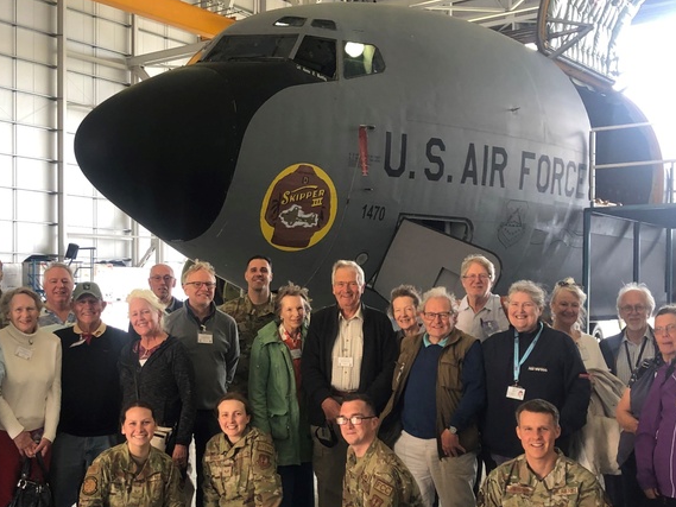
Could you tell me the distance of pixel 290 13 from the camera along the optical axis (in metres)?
7.80

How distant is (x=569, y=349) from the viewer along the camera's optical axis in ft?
17.0

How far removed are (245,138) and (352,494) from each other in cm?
275

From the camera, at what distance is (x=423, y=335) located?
18.6ft

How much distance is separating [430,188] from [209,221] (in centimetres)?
186

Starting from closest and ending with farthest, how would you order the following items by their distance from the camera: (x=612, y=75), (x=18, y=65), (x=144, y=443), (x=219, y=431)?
(x=144, y=443) → (x=219, y=431) → (x=612, y=75) → (x=18, y=65)

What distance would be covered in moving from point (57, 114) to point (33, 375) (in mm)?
23328

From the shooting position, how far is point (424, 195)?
7438mm

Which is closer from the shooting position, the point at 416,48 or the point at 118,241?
the point at 416,48

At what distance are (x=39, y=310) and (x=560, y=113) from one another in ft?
17.4

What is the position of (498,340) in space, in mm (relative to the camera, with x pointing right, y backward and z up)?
(895, -5337, -489)

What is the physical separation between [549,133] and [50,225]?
2143 cm

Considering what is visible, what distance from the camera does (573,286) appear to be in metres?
6.17

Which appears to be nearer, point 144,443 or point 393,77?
point 144,443

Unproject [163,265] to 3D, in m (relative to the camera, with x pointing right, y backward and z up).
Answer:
(-1.34, -7.14, -0.09)

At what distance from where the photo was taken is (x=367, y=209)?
7.09 meters

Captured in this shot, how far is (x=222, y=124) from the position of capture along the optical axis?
6523 mm

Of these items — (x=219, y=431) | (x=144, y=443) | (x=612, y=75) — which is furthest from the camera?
(x=612, y=75)

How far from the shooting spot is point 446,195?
7.59 meters

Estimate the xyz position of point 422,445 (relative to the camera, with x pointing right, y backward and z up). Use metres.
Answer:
(0.49, -5.47, -1.12)

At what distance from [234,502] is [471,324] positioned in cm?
198

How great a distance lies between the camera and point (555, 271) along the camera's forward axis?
30.1 feet

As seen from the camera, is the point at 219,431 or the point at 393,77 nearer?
the point at 219,431
